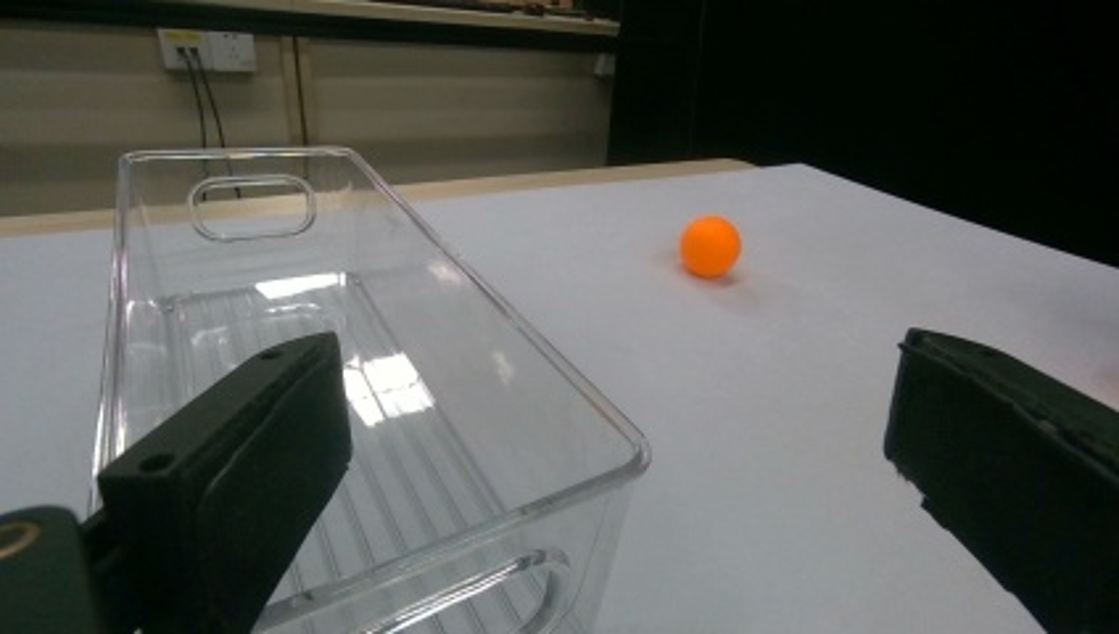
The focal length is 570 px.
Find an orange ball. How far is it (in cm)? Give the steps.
Location: (708, 239)
Edge pixels: (711, 217), (711, 276)
Apparent size = 276 - 217 = 59 px
Actual size ≈ 3.8 cm
Depth = focal length × actual size / apparent size = 570 × 3.8 / 59 = 36.7 cm
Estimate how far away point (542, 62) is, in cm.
168.7
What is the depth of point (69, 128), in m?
1.149
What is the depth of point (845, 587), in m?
0.187
